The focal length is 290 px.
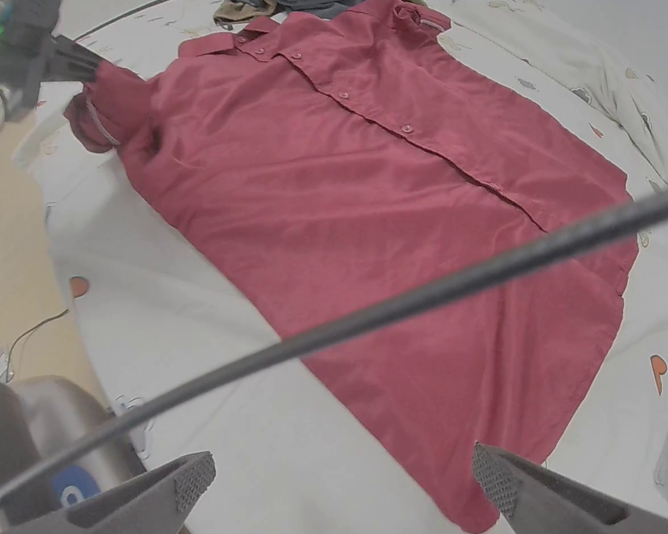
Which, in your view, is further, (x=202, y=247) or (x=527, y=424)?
(x=202, y=247)

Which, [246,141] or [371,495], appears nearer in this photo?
[371,495]

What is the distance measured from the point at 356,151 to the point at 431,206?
91mm

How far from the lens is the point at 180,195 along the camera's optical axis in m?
0.239

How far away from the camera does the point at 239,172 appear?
0.257 meters

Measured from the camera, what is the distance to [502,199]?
25.2 cm

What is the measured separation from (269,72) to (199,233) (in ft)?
0.782

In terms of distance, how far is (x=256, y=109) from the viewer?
310 millimetres

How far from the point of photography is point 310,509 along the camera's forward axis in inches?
5.29

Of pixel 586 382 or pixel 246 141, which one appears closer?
pixel 586 382

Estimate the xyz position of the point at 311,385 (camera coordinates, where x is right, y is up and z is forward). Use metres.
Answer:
(-0.015, -0.073, 0.172)

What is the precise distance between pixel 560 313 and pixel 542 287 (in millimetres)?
25

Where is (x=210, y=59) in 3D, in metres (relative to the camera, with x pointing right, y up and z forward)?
(-0.171, 0.293, 0.355)

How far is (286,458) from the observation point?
0.150m

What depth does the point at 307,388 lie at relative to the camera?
0.563ft

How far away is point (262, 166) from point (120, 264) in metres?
0.149

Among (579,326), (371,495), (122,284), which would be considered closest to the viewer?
(371,495)

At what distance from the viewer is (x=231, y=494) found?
139mm

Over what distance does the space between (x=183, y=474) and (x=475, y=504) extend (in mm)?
157

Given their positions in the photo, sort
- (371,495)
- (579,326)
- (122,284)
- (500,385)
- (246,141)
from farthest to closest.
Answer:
(246,141) → (122,284) → (579,326) → (500,385) → (371,495)

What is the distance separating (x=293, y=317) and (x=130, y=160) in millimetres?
221

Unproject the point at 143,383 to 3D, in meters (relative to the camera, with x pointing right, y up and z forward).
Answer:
(-0.133, -0.076, 0.172)

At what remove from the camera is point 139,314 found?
7.76 inches
